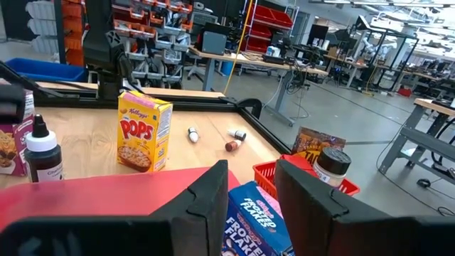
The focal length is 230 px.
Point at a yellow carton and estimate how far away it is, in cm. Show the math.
Pixel: (144, 111)
Endpoints: (118, 129), (169, 135)
Size in pixels = sqrt((169 - 118)^2 + (135 - 129)^2) = 51 px
Real size ≈ 8.0 cm
Distance = focal length * real size / size in pixels = 230 * 8.0 / 51 = 36.1 cm
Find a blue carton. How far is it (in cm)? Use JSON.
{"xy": [257, 237], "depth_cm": 17.6}
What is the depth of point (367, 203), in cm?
192.7
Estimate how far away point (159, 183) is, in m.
0.299
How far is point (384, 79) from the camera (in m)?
5.815
